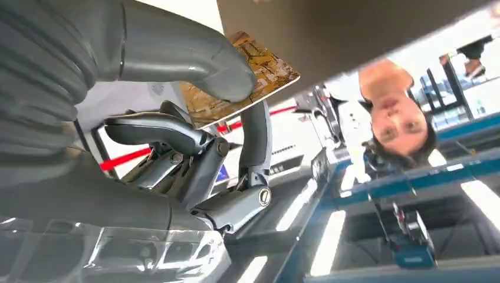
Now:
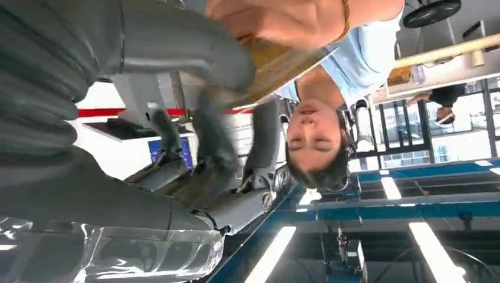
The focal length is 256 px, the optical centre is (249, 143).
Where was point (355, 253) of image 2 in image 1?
[416, 224]
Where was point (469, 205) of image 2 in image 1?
out of view
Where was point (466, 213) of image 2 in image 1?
out of view
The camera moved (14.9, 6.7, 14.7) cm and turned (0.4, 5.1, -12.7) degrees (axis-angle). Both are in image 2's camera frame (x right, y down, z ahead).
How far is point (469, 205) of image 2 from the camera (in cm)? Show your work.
In image 1: out of view, so can't triangulate
Depth by eye ≈ 336.6 cm
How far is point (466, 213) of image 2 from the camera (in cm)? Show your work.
In image 1: out of view, so can't triangulate
Depth by eye ≈ 340.0 cm
